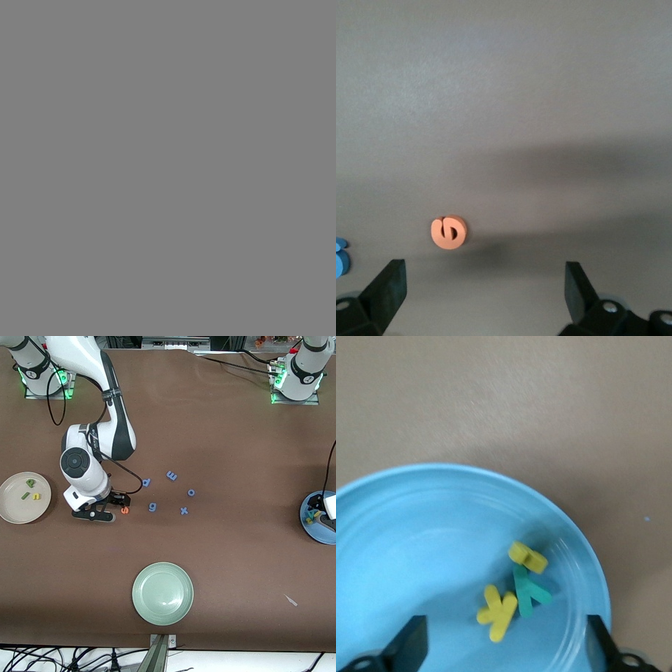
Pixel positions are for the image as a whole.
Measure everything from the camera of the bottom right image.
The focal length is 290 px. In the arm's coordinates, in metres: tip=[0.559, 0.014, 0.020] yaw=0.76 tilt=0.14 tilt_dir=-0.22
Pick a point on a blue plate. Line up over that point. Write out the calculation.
Blue plate: pixel (377, 556)
Spot straight below the gripper: (507, 609)
Gap right in the picture ≈ -0.078 m
Gap up in the picture ≈ 0.036 m
Picture right, in the arm's axes = (cos(yaw), sin(yaw)) = (cos(0.76), sin(0.76)) = (0.725, 0.689)
Picture up, in the arm's axes = (-sin(yaw), cos(yaw)) = (-0.689, 0.725)
Move = gap right × picture right + gap up × picture up = -0.078 × (0.725, 0.689) + 0.036 × (-0.689, 0.725) = (-0.081, -0.028) m
Goal = tip + move = (0.559, 0.014) + (-0.081, -0.028) = (0.478, -0.014) m
Length of the move = √((-0.081)² + (-0.028)²) = 0.086 m
Lined up before moving (within 0.02 m)? 0.086 ≥ 0.02, so no
